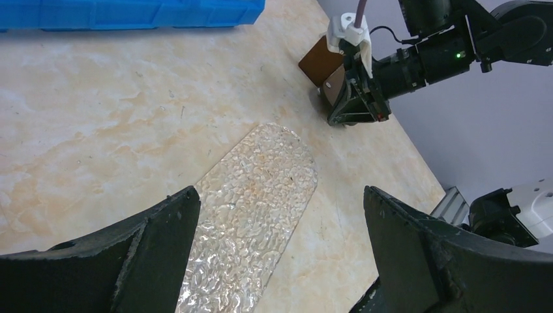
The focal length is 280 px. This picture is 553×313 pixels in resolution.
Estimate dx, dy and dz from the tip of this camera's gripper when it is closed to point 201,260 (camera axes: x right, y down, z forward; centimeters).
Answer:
(-7.0, 7.3, 9.9)

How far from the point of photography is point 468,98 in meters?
0.703

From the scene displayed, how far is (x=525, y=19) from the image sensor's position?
288mm

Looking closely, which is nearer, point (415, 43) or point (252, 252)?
point (252, 252)

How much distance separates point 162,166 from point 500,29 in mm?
381

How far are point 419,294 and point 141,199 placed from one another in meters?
0.226

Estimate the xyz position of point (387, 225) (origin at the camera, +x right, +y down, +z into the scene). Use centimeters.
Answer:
(4.4, 2.8, 11.5)

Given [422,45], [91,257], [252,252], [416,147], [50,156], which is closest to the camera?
[91,257]

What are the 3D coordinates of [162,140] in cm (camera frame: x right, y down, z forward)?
(-12.0, -1.6, 28.4)

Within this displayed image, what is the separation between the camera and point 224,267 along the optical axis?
0.848 ft

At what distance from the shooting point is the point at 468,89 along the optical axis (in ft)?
2.293

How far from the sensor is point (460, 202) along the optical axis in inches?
28.38

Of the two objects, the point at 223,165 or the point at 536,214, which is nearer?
the point at 223,165

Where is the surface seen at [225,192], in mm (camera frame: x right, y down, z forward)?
(-59, 38, 299)

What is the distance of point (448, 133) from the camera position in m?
0.744

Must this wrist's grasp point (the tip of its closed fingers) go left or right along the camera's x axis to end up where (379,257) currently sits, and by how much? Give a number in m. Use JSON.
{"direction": "right", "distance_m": 0.044}

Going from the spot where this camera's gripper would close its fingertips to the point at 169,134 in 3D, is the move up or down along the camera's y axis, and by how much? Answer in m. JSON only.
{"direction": "up", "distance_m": 0.043}

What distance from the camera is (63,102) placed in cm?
24.3

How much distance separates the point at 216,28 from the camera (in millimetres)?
442

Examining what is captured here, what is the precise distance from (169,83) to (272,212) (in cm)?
19.3

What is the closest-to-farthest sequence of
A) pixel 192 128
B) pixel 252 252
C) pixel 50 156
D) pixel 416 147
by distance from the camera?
pixel 50 156
pixel 252 252
pixel 192 128
pixel 416 147

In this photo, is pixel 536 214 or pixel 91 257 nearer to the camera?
pixel 91 257

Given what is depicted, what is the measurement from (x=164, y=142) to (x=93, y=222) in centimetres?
10.0

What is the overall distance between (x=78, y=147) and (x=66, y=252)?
206 mm

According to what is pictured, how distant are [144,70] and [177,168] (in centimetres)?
12.4

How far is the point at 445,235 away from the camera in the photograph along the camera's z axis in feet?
0.270

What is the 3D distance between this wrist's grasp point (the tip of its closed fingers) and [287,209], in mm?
198
